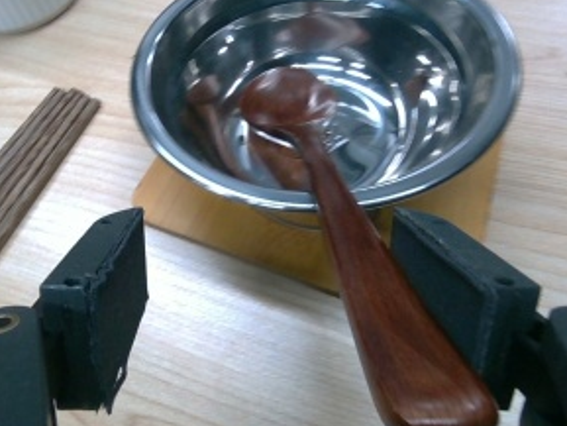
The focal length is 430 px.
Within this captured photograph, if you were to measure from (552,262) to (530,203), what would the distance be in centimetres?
2.5

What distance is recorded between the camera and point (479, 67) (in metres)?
0.159

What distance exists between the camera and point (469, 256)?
80 mm

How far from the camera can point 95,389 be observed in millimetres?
68

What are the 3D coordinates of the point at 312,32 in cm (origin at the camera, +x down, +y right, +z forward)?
(-8.4, 1.3, 20.1)

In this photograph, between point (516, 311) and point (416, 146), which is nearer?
point (516, 311)

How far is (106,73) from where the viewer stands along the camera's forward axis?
9.02 inches

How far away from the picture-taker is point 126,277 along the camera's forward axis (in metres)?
0.082

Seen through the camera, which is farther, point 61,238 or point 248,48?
point 248,48

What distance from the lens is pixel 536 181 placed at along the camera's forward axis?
0.186m

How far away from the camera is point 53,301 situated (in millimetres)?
64

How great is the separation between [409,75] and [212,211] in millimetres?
102

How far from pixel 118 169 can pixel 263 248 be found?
3.23 inches

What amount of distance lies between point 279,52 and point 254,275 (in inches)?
4.22

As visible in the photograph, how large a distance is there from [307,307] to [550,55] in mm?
176

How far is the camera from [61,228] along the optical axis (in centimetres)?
17.9

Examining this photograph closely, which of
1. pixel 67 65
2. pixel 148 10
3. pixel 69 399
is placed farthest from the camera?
pixel 148 10

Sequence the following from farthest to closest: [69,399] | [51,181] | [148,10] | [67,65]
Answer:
[148,10], [67,65], [51,181], [69,399]

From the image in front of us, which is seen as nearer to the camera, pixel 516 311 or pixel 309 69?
pixel 516 311

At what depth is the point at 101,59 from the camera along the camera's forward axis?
0.771ft

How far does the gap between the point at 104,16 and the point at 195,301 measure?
201 millimetres

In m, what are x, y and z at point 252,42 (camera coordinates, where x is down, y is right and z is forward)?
(-0.080, -0.015, 0.198)

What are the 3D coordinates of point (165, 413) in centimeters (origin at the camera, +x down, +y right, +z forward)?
(6.9, -4.0, 14.2)
